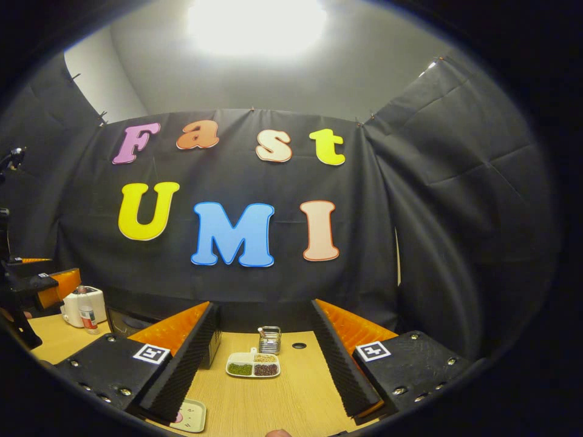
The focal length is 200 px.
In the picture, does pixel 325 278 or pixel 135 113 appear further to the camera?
pixel 135 113

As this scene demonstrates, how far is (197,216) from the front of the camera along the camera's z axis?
28.64 inches

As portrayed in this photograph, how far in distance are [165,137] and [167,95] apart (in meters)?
1.570

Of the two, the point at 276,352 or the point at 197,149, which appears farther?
the point at 197,149

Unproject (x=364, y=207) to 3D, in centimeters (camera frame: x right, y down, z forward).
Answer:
(34.3, -5.6, 86.2)

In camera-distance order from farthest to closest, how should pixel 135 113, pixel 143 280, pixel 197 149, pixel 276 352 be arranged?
pixel 135 113
pixel 197 149
pixel 143 280
pixel 276 352

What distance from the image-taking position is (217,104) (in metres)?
1.844

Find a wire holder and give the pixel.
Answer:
(269, 340)

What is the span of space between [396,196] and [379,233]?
21.8 centimetres

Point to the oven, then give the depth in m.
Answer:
(124, 321), 0.306 m

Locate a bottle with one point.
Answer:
[83,309]

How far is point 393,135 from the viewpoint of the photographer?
32.88 inches

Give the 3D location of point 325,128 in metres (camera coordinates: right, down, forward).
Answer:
(0.211, -0.567, 0.973)

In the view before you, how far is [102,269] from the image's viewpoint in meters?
0.572

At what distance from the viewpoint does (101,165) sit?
2.227ft

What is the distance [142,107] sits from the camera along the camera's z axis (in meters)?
1.514

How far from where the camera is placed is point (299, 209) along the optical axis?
80.5cm

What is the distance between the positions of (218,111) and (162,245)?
34.22 inches

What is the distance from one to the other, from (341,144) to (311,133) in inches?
6.73

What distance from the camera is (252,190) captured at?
0.788 meters
